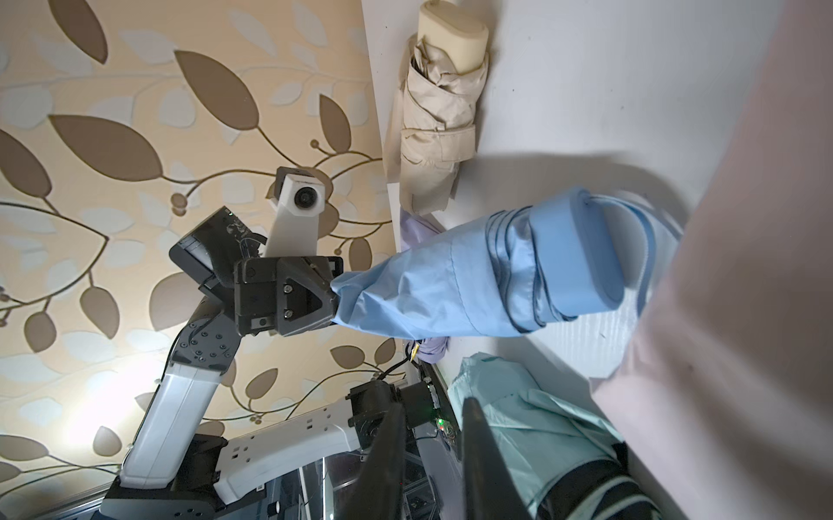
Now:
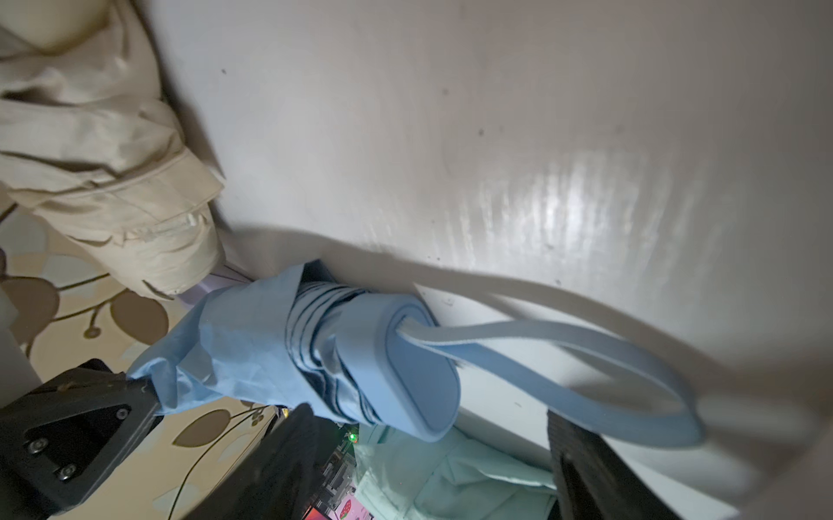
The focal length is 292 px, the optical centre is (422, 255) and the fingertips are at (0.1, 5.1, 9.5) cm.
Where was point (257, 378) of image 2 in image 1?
[440, 279]
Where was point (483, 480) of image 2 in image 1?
[550, 408]
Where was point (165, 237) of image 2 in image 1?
[437, 172]
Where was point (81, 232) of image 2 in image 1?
[412, 154]
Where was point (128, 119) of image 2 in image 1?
[465, 105]
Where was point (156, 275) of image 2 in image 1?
[419, 193]
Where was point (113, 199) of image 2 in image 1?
[437, 139]
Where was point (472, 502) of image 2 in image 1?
[536, 420]
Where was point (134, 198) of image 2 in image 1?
[443, 142]
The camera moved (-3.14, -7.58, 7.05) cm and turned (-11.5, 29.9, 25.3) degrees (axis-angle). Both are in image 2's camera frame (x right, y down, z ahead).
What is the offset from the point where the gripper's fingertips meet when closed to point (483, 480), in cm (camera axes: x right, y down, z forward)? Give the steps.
Match in image 1: (550, 408)
Lens distortion: small
With the camera's turn undone = (550, 408) rotated by (11.5, -29.9, -25.3) degrees = (423, 302)
Shift in y = 302 - 480 = -178 px
Pixels from centre = 302 - 255 = 47 px
Depth = (focal length * move down - pixels from centre * move ahead) / shift = (292 * (-7.58) - 47 * 7.05) / (-178) = (-2213.36 - 331.35) / (-178) = -2544.71 / (-178) = 14.3 cm
Right of the camera ≈ 2.9 cm
Down from the camera ≈ 10.3 cm
Offset = (right, down, depth) - fingertips = (2.9, 10.3, 14.3) - (0.1, 5.1, 9.5) = (2.8, 5.2, 4.8) cm
Between the fingers? no
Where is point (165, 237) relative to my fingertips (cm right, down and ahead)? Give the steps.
Match in image 1: (437, 172)
Lens distortion: small, but non-square pixels can throw off triangulation
Depth by eye ≈ 12.5 cm
Right of the camera = (x - centre x) * depth / focal length = (165 - 422) * 12.5 / 292 = -11.0 cm
Down from the camera = (y - centre y) * depth / focal length = (237 - 255) * 12.5 / 292 = -0.8 cm
Offset = (right, down, depth) - fingertips = (-11.0, -0.8, 12.5) - (0.1, 5.1, 9.5) = (-11.1, -5.9, 3.0) cm
Between the fingers? no
